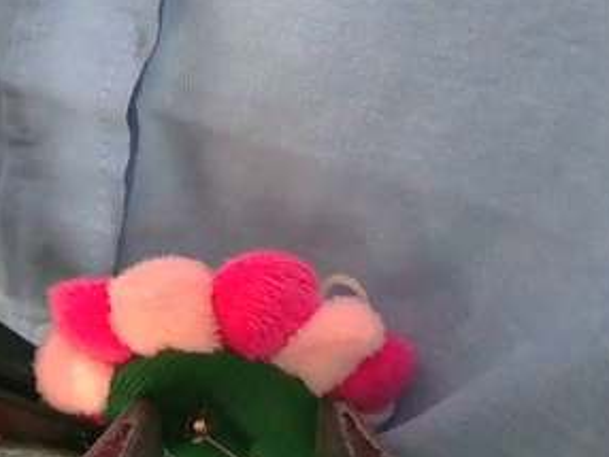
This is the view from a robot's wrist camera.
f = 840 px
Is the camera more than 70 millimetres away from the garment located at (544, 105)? yes
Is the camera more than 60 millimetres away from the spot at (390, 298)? yes
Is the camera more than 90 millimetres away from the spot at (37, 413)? yes
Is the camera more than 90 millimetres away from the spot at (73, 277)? yes
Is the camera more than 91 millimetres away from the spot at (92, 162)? yes
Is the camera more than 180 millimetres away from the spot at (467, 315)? no
